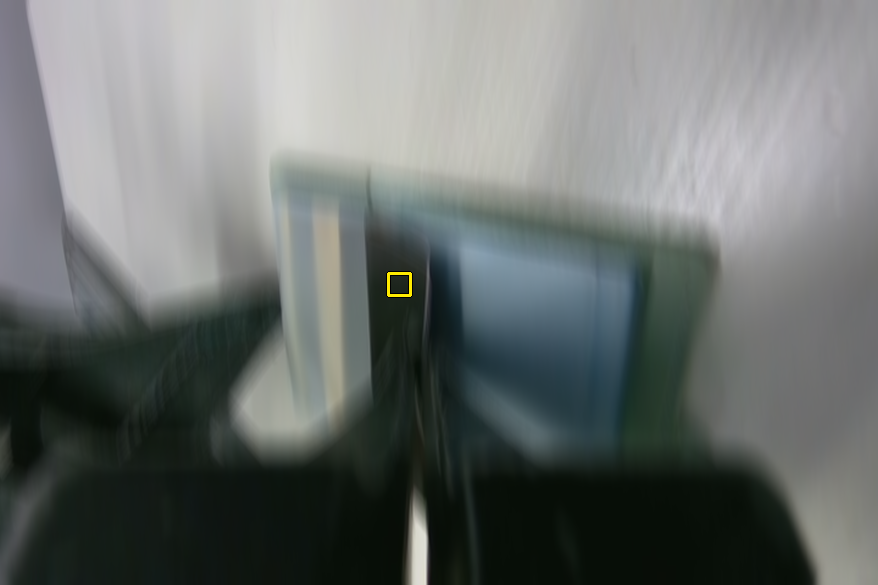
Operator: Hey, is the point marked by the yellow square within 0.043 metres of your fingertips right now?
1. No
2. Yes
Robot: 2. Yes
